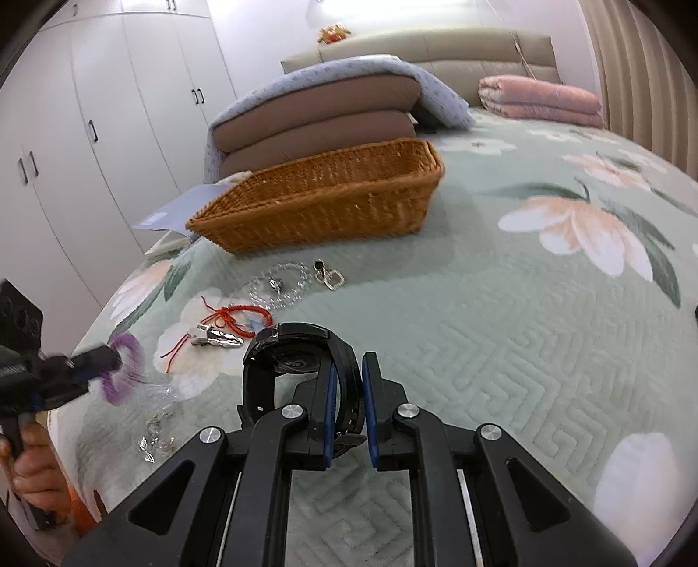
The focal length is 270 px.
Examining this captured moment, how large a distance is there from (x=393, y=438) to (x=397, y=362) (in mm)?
77

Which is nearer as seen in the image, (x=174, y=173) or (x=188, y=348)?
(x=188, y=348)

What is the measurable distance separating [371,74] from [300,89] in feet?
0.651

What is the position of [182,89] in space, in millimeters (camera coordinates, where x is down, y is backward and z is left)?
(-1237, -1116, 1045)

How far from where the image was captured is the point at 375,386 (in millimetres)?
91

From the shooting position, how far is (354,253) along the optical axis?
0.811 ft

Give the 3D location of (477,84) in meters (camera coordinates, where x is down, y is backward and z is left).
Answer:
(-1.230, -1.176, -0.786)

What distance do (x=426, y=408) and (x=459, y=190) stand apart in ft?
0.929

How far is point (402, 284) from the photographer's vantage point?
197 millimetres

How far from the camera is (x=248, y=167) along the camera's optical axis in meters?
0.723

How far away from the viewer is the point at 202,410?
0.482ft

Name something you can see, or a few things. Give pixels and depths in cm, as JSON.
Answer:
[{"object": "black wristwatch", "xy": [297, 362], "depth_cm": 13.0}, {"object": "floral green bed", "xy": [502, 331], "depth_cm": 14.1}, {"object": "woven wicker basket", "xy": [323, 204], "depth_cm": 22.4}]

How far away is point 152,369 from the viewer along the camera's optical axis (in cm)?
19.0

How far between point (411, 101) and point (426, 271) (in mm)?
652

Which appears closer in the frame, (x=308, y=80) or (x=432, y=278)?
(x=432, y=278)

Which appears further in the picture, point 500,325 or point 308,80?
point 308,80

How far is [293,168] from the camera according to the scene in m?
0.377

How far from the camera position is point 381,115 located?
2.036 feet
